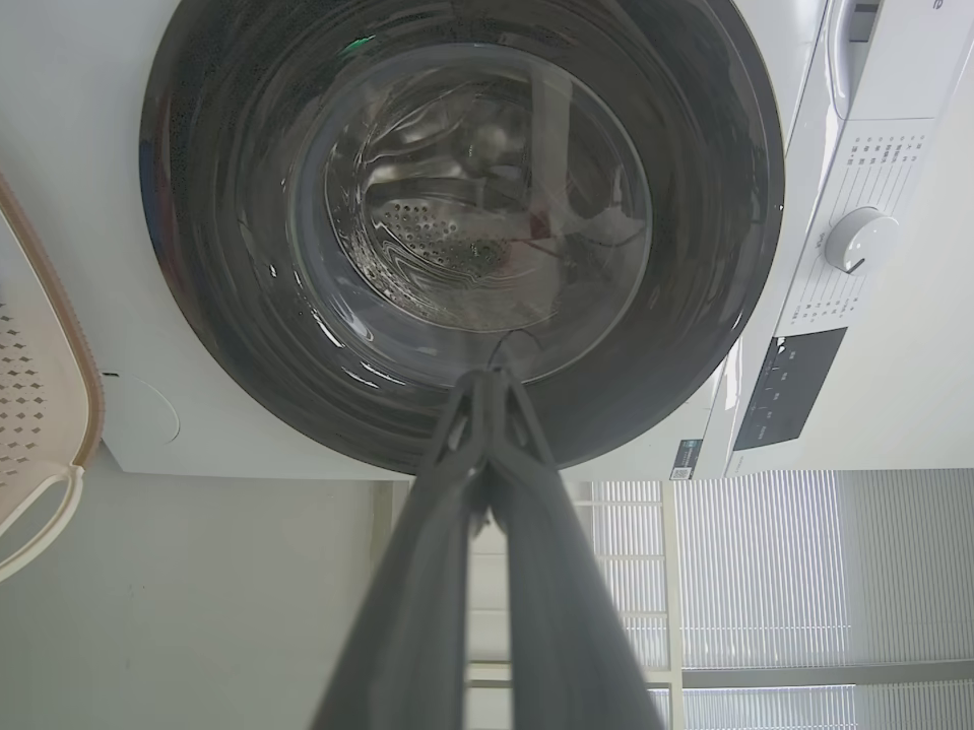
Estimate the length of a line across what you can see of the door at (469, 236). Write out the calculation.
Real span ≈ 48.5 cm
Opposite edges: (151, 236), (777, 236)
Span in the image = 777 - 151 = 626 px
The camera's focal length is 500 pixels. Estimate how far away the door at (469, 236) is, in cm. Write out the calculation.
Distance from the camera = focal length × real span / span in the image = 500 × 48.5 / 626 = 38.7 cm
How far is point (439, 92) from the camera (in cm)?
38.6
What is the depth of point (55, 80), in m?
0.359
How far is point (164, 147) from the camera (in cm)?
34.9
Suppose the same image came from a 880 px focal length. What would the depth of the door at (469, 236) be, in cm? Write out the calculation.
Distance from the camera = focal length × real span / span in the image = 880 × 48.5 / 626 = 68.2 cm
